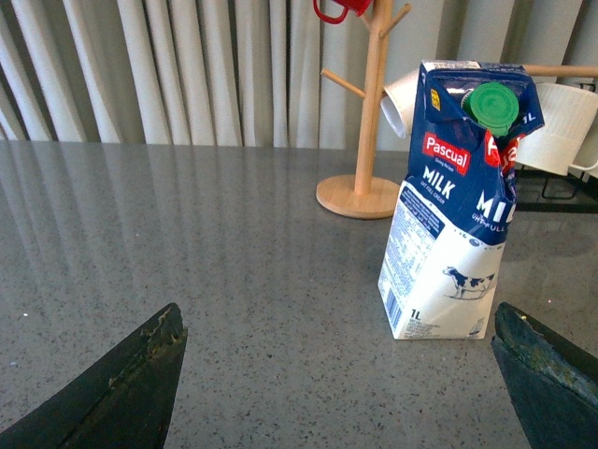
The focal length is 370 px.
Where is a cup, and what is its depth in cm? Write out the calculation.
Pixel: (548, 150)
Edge pixels: (551, 172), (572, 87)
Apparent size = √((572 − 551)² + (172 − 87)²) = 88 px
Actual size ≈ 9.8 cm
Distance from the camera = focal length × actual size / apparent size = 370 × 9.8 / 88 = 41.2 cm
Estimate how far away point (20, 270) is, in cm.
36.2
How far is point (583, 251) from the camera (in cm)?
42.8
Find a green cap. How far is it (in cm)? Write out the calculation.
Pixel: (492, 105)
Edge pixels: (475, 89), (512, 122)
Apparent size = √((512 − 475)² + (122 − 89)²) = 50 px
Actual size ≈ 2.9 cm
Distance from the camera = focal length × actual size / apparent size = 370 × 2.9 / 50 = 21.5 cm
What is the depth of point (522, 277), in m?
0.381
